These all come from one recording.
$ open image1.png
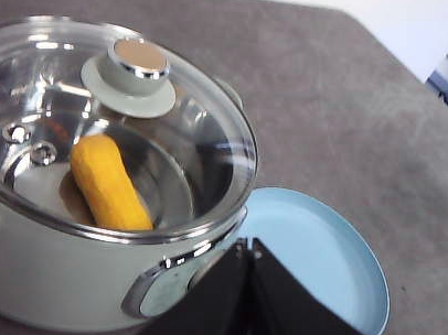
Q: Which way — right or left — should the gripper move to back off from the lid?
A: Right.
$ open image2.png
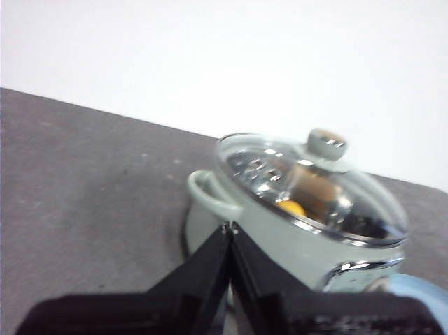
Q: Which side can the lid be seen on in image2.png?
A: Right.
